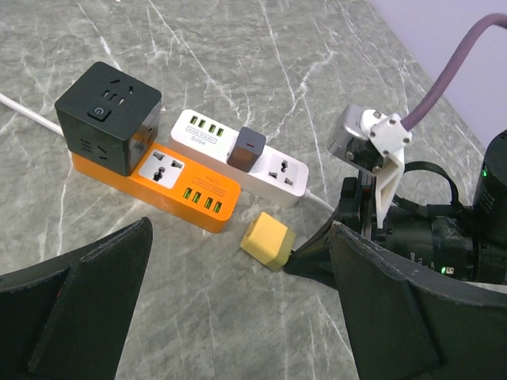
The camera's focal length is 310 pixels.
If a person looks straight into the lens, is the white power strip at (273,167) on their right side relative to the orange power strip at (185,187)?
no
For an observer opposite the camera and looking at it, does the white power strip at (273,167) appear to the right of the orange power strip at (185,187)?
no
